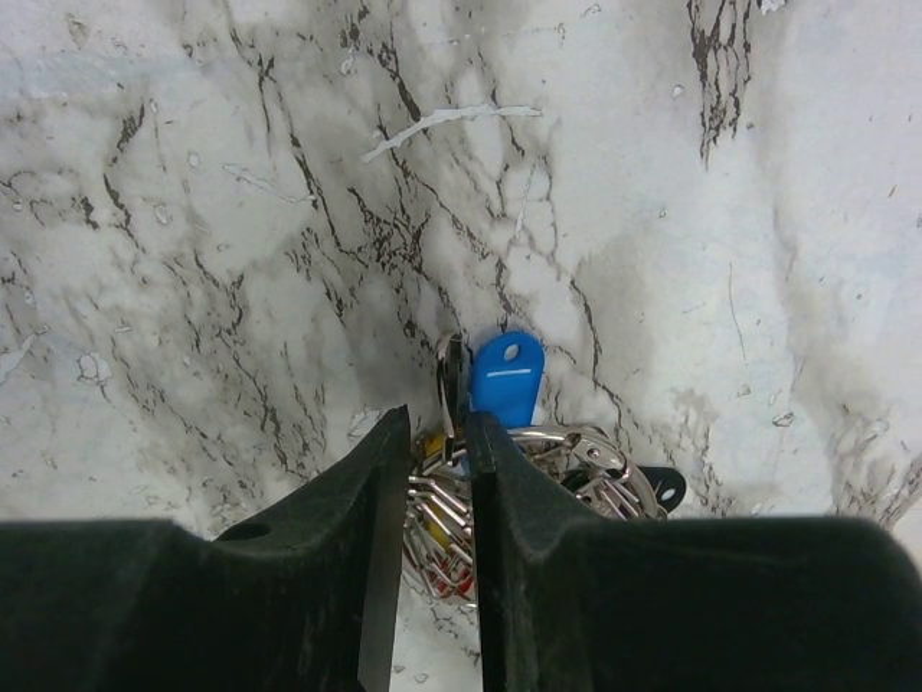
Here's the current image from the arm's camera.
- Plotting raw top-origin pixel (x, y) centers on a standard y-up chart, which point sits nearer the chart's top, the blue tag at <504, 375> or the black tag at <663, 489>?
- The black tag.
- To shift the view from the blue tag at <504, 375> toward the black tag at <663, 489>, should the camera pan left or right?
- Right.
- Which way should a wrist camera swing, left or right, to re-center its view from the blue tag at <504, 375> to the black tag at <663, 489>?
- Right.
